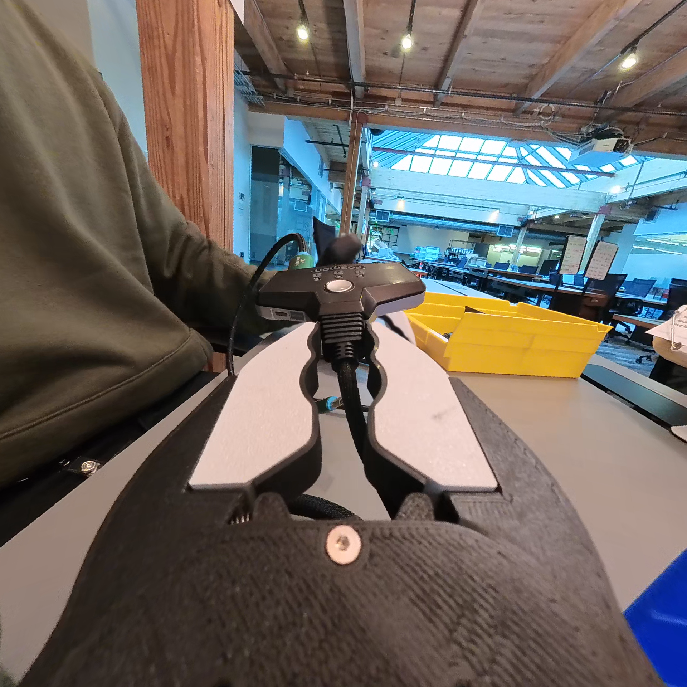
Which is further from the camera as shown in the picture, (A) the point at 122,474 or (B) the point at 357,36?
(B) the point at 357,36

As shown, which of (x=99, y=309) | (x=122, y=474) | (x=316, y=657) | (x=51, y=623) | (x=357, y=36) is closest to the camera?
(x=316, y=657)

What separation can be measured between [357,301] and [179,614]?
0.127 metres

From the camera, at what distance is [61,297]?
0.792ft

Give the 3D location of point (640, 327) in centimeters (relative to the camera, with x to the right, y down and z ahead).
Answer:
(186.6, -10.0, 181.2)

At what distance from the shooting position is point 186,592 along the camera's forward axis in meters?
0.045

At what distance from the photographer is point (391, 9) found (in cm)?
317.9

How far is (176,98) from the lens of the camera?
0.762 m

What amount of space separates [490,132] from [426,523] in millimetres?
6242

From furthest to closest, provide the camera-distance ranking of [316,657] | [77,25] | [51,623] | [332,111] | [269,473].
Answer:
[332,111]
[77,25]
[51,623]
[269,473]
[316,657]

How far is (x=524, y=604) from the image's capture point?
0.143ft

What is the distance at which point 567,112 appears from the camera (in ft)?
14.441

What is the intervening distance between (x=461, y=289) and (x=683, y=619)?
163.7 cm

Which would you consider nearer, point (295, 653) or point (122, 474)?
point (295, 653)

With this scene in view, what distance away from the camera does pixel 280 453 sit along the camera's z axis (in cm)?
7.0

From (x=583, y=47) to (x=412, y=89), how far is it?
187.2cm

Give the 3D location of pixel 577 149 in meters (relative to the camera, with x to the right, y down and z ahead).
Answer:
(3.573, -2.961, 4.404)

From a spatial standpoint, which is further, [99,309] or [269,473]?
[99,309]

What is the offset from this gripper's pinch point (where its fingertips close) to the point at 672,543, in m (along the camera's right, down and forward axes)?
(0.238, 0.152, 0.064)

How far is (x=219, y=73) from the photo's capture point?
80.3cm

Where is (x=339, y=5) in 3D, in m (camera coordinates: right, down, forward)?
(-0.050, -3.772, 3.214)

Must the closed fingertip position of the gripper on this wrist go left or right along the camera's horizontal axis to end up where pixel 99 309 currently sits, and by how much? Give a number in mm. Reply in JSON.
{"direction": "left", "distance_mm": 227}

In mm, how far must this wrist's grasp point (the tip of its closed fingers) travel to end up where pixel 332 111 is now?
5970

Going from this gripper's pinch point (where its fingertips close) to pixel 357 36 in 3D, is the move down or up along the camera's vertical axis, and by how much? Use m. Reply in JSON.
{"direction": "up", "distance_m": 3.470}

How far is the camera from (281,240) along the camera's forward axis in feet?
0.898

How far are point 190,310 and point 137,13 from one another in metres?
0.856

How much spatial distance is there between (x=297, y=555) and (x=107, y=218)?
37.6cm
